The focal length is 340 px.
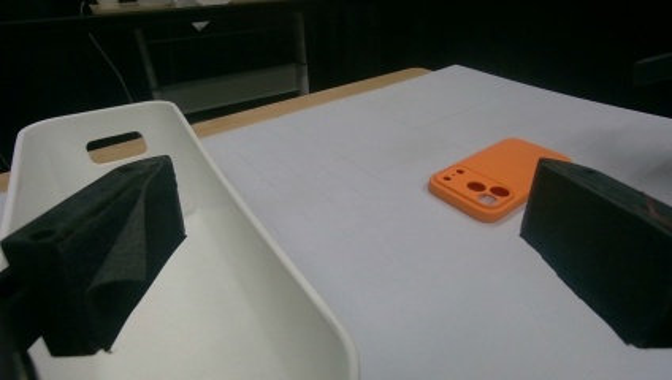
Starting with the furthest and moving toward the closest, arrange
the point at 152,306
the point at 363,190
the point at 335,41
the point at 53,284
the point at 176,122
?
the point at 335,41, the point at 363,190, the point at 176,122, the point at 152,306, the point at 53,284

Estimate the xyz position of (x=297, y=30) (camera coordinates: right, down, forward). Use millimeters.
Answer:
(-193, -811, 1744)

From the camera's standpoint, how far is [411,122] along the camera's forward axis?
467 millimetres

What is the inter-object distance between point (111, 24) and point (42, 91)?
0.701m

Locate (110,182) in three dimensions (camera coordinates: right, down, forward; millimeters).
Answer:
(-45, -1, 69)

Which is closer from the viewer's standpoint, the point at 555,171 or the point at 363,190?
the point at 555,171

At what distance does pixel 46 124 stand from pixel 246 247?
18.4cm

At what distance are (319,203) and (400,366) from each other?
161 millimetres

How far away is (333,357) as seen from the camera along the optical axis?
0.373 ft

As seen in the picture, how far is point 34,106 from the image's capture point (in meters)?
1.323

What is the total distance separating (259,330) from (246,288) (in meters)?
0.029

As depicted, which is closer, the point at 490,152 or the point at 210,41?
the point at 490,152

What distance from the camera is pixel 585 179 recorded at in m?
0.073

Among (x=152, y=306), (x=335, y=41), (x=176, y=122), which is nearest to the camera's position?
(x=152, y=306)

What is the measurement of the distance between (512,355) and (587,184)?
0.164 m

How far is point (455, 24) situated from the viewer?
55.29 inches

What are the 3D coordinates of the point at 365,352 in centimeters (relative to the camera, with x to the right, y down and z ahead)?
(1.7, 9.4, 19.7)

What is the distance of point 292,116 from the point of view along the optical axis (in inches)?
19.23

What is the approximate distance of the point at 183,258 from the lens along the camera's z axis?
0.851ft

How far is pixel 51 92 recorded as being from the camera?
1.318 metres

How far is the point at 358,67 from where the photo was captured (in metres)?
2.505

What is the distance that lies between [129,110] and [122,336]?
167 millimetres

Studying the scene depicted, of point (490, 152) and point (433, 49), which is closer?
point (490, 152)
